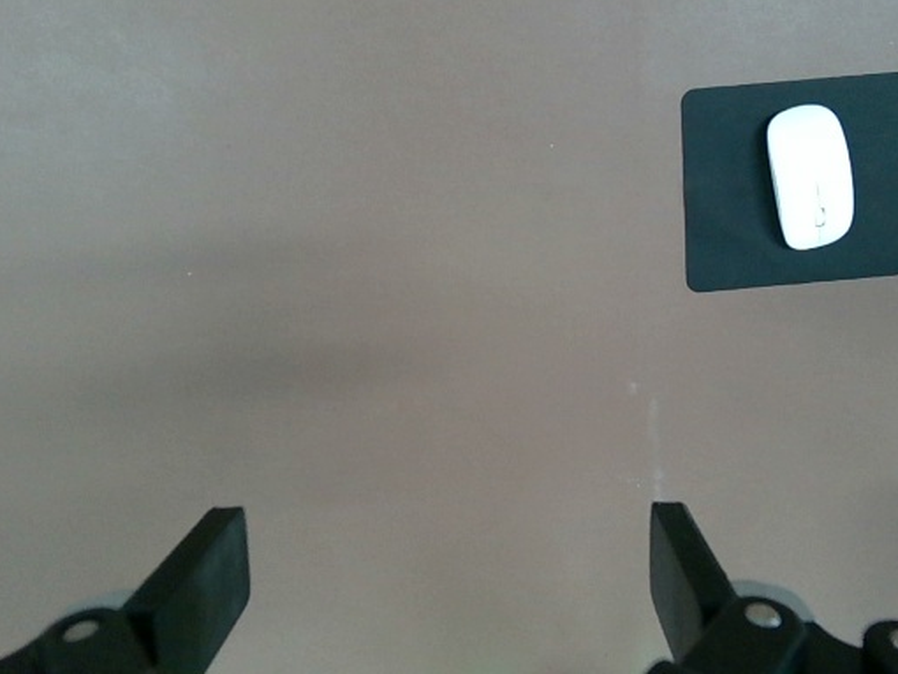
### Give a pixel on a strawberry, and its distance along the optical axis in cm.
I'd need a view that shows the strawberry, and this one doesn't.

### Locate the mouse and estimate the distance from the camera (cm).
(809, 175), 51.8 centimetres

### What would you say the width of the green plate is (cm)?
The camera can't see the green plate from here.

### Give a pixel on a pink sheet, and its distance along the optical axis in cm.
I can't tell, because I don't see any pink sheet.

